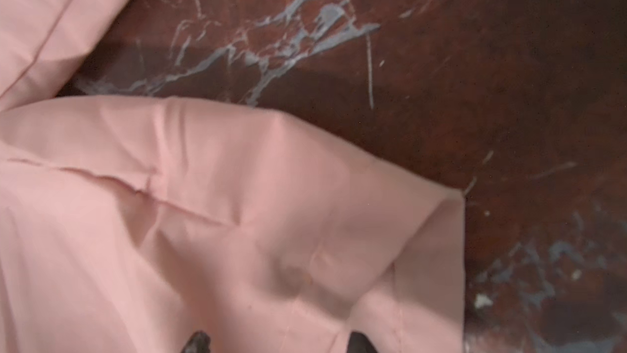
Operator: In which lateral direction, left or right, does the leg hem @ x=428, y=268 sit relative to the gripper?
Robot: right
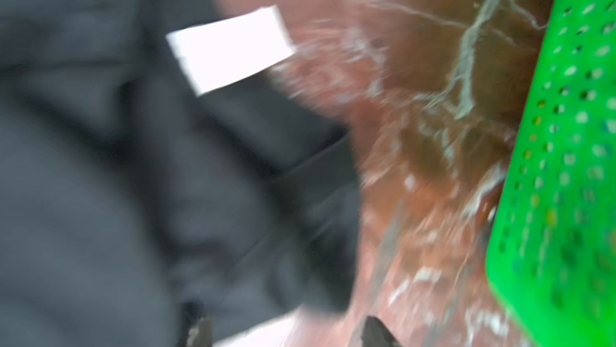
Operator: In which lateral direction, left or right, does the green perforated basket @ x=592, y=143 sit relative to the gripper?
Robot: right
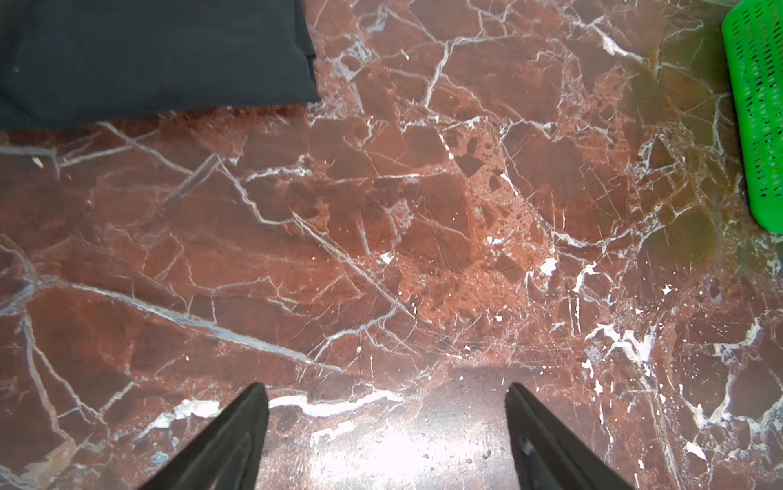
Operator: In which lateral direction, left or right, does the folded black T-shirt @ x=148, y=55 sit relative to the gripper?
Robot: left
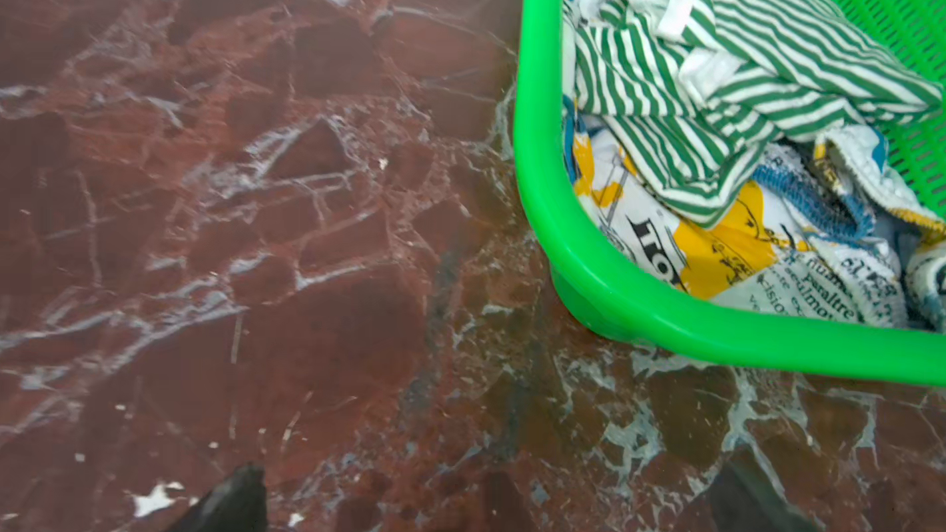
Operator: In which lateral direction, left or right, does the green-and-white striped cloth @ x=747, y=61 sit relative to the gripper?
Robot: right
